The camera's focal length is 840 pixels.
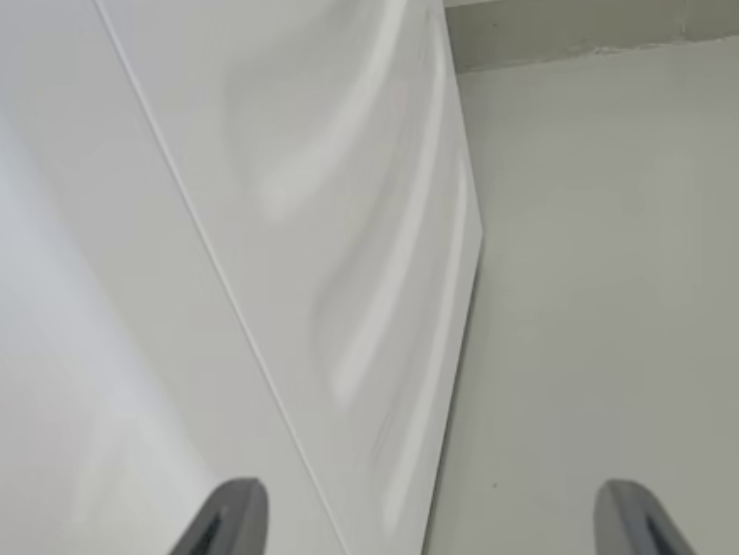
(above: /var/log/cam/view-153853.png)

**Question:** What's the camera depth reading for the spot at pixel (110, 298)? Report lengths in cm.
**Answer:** 20.2 cm

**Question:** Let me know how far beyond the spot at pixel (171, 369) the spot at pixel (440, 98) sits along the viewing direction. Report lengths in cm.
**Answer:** 33.3 cm

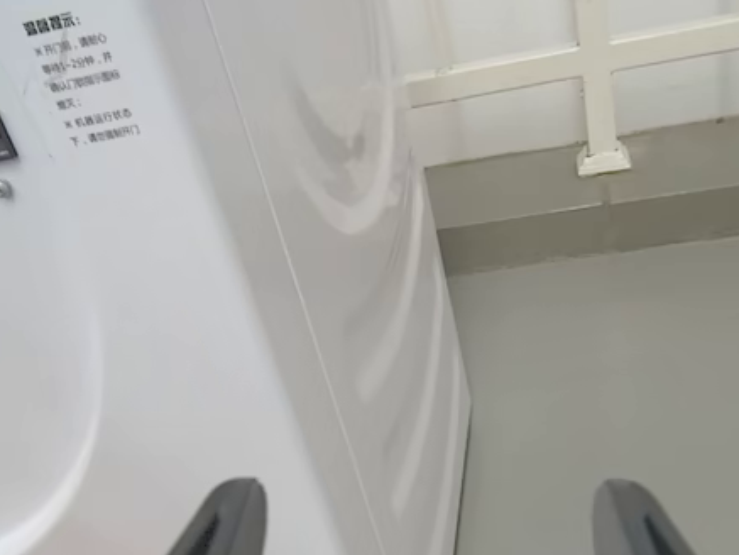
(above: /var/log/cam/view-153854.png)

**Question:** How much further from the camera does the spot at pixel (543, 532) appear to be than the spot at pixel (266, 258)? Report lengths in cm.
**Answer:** 31.6 cm

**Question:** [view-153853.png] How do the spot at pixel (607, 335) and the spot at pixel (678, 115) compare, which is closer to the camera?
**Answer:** the spot at pixel (607, 335)

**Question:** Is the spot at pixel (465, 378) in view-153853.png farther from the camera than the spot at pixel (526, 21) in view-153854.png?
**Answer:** no

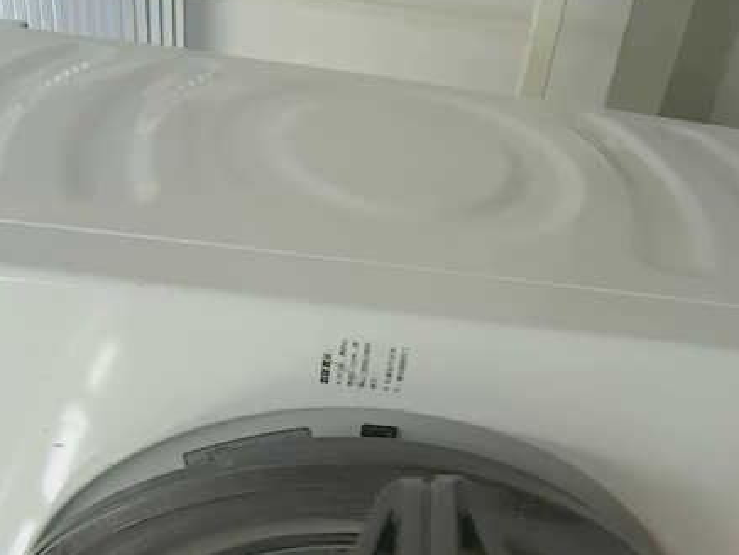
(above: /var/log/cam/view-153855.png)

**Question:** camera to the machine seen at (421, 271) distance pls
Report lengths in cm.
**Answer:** 46.9 cm

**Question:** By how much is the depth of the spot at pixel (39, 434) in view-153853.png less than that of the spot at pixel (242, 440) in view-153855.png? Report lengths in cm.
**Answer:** 20.5 cm

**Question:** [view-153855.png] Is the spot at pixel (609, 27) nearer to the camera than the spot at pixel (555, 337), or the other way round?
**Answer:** the spot at pixel (555, 337)

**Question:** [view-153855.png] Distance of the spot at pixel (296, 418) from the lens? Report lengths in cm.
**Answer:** 45.8 cm

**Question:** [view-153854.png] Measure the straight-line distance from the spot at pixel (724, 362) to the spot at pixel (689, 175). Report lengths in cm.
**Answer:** 34.7 cm

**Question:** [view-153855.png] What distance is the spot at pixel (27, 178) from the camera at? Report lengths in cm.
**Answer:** 51.5 cm

